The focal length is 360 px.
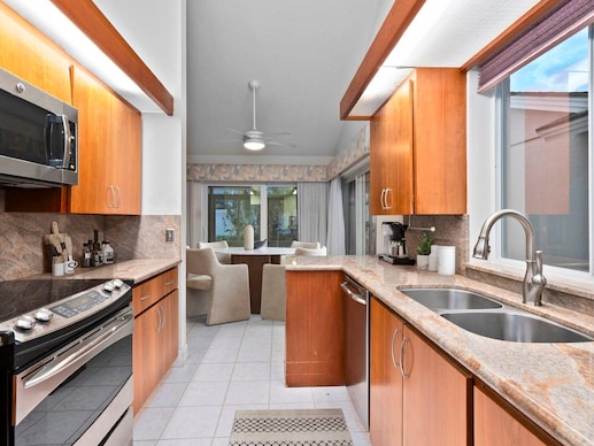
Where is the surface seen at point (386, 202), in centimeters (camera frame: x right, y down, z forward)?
(65, -15, 257)

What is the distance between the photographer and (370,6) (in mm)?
3762

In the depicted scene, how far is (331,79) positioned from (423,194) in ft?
10.5

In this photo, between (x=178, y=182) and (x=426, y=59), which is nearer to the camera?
(x=426, y=59)

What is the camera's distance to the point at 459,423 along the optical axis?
3.10 ft

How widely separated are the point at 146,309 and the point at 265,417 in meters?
0.99

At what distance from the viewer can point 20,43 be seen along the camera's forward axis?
5.25 feet

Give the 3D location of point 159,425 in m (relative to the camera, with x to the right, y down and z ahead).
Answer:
(-0.79, 1.16, 2.12)

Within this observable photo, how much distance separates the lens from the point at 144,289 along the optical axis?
2.25 metres

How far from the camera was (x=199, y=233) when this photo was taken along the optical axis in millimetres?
6726

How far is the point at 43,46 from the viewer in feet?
5.75

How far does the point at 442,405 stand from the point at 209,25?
439 centimetres

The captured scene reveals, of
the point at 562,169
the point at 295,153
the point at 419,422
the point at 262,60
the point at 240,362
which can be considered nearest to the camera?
the point at 419,422

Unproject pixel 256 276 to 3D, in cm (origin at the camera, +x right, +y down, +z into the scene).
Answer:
(-52, 70, 478)

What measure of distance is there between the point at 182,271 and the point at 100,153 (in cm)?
120

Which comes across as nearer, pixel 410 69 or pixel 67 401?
pixel 67 401

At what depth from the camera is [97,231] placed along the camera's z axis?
8.98 ft

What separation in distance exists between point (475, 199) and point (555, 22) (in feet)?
3.15

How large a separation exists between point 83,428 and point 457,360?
1412mm

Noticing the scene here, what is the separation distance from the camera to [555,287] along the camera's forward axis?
4.54 ft

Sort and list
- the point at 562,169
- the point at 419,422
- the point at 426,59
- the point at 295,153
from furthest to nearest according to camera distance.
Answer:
the point at 295,153 → the point at 426,59 → the point at 562,169 → the point at 419,422

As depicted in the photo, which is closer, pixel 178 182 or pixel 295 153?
pixel 178 182

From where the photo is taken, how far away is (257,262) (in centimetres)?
483
